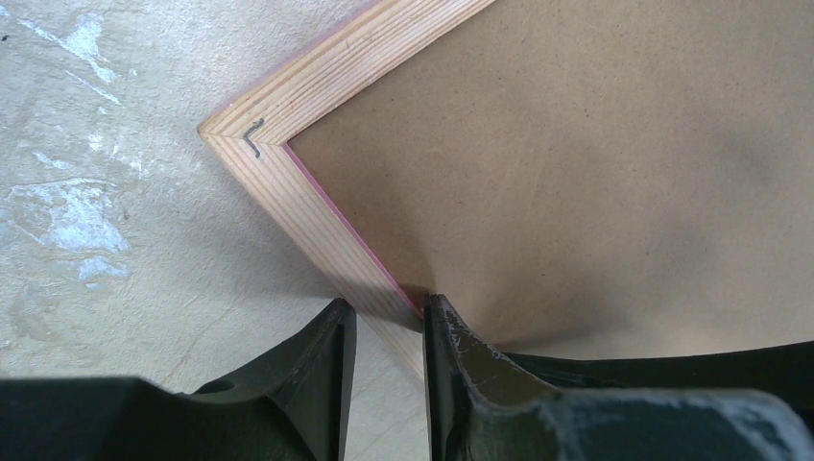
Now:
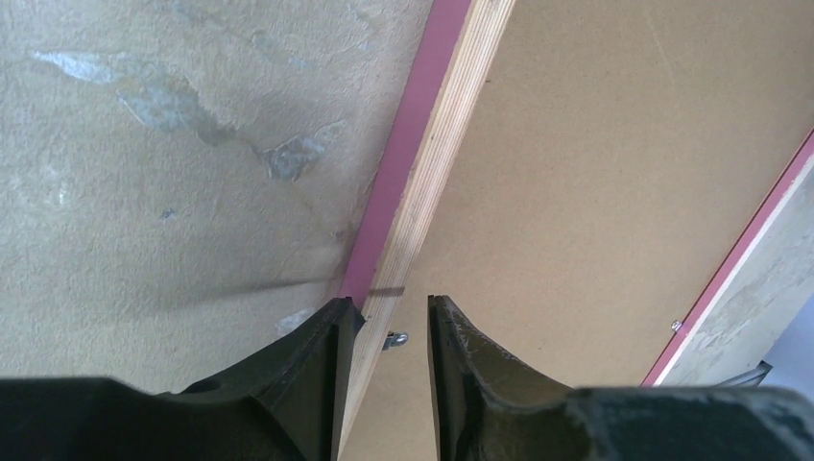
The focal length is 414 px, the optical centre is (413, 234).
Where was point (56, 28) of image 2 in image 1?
out of view
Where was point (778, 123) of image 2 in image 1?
out of view
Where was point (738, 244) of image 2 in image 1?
out of view
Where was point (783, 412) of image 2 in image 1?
on the gripper
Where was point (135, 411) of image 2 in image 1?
on the gripper
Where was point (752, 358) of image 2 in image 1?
out of view
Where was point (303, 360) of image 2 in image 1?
on the gripper
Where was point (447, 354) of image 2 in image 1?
on the gripper
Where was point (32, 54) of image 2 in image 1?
out of view
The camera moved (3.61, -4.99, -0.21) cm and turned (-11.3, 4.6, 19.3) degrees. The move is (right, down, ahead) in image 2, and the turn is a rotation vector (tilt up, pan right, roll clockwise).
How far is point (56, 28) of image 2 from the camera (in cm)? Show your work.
Match in image 1: out of view, so can't triangulate
Estimated depth ≈ 9.1 cm
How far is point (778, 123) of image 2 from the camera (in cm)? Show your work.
Match in image 1: out of view, so can't triangulate
Estimated depth ≈ 27.8 cm
